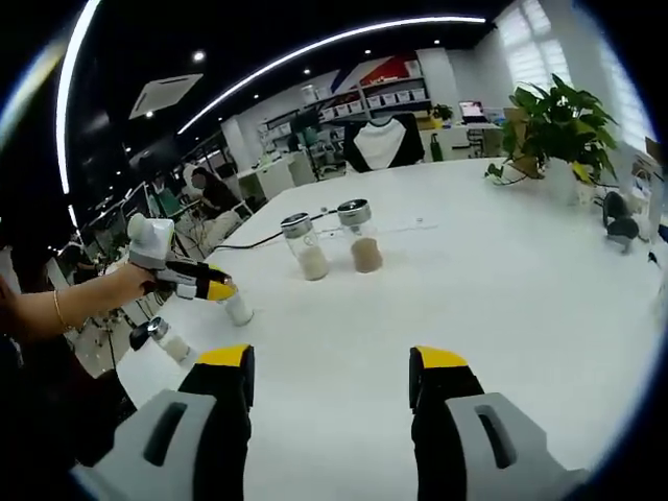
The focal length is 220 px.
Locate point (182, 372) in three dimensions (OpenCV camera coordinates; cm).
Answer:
(-27.4, 22.4, 28.9)

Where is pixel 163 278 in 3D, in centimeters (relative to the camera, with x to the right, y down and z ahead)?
(-24.0, 4.0, 24.6)

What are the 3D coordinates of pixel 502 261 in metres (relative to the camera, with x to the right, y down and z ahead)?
(0.295, 0.020, 0.295)

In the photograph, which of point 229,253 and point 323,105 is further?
point 323,105

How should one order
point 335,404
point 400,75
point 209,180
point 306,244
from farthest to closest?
1. point 400,75
2. point 209,180
3. point 306,244
4. point 335,404

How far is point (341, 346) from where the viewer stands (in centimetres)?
27.8

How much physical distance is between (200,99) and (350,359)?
211.88 inches

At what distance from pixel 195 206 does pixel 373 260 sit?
2.211m

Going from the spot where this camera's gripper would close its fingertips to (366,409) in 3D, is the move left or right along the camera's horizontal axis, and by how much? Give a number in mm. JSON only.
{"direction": "right", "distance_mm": 27}

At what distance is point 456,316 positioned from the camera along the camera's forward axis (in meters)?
0.253

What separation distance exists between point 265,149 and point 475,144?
4891 mm

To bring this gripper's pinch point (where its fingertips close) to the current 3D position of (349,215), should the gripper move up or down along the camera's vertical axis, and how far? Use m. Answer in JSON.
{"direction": "up", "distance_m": 0.111}

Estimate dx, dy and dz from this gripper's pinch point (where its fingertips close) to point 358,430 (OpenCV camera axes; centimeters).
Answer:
(1.7, 13.3, 4.4)

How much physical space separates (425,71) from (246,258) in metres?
4.930

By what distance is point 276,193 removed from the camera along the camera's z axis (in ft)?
11.351

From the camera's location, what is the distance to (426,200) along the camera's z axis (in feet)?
1.877

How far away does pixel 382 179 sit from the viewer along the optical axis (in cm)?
86.0

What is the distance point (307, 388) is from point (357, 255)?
23.7 centimetres

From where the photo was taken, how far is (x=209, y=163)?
4919 millimetres

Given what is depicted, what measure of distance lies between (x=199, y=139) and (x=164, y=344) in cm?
610.8

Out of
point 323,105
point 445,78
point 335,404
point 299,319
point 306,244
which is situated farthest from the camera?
point 323,105

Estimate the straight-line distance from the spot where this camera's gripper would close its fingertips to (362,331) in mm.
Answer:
174

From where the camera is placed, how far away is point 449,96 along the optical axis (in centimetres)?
319.1

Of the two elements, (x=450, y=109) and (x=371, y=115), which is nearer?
(x=450, y=109)

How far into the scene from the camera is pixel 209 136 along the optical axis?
183.60 inches

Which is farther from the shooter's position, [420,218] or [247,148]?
[247,148]

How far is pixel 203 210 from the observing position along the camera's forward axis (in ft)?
6.599
